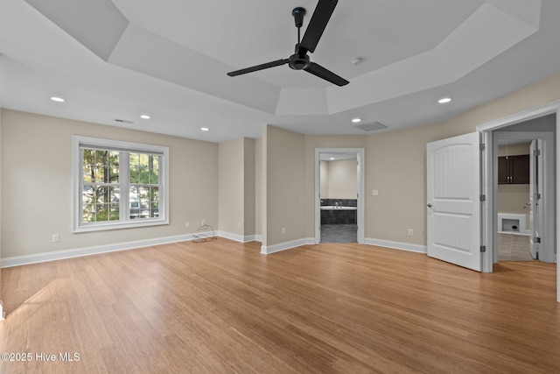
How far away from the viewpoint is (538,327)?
2.14 m

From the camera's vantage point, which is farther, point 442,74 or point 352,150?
point 352,150

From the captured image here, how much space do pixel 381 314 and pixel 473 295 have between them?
48.8 inches

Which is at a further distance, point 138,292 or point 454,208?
point 454,208

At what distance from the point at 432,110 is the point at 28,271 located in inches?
255

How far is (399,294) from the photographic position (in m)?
2.81

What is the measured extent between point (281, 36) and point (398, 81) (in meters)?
1.66

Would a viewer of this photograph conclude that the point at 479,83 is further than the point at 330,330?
Yes

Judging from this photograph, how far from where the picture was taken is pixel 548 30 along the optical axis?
6.63 ft

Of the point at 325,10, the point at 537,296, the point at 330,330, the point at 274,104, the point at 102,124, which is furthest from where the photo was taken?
the point at 102,124

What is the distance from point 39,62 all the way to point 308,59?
8.49 ft

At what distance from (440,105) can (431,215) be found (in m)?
1.86

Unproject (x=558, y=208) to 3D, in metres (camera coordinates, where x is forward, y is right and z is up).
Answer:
(2.70, 3.01, -0.23)

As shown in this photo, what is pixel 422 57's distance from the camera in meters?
2.92

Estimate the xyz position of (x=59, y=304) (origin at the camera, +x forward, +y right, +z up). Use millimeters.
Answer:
(2578, -2277, -1208)

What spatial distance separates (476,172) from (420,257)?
170cm

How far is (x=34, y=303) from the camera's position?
259cm

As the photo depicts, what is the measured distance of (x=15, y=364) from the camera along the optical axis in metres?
1.69

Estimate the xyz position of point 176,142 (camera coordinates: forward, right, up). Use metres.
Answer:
(5.79, -2.40, 1.03)

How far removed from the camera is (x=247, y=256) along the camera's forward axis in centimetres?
451

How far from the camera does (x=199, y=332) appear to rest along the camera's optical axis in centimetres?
208

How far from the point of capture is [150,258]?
4320 millimetres

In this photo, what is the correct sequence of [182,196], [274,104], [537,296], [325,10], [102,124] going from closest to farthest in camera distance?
1. [325,10]
2. [537,296]
3. [274,104]
4. [102,124]
5. [182,196]
